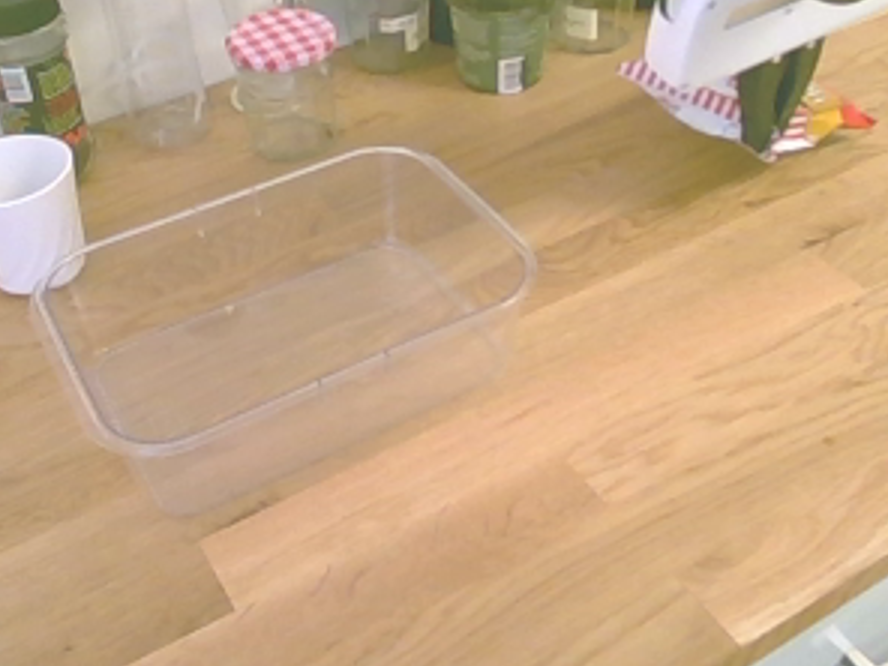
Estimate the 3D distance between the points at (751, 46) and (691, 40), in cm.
5.2
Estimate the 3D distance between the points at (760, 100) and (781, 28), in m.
0.069
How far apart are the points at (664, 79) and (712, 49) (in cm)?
3.1
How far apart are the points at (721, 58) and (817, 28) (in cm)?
7.3
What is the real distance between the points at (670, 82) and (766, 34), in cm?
6.5
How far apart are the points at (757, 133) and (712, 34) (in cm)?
13.6
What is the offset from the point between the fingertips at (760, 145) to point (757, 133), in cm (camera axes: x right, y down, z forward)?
-0.9, -0.7, -2.0
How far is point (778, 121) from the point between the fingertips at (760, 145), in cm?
3.3
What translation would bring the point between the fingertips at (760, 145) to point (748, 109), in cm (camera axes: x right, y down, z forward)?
-1.6, -2.2, -2.6
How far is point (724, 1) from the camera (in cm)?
65.6
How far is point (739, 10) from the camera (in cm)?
67.2
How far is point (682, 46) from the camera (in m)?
0.667
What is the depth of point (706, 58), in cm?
68.1
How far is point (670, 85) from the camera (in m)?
0.687
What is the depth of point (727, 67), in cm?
69.6
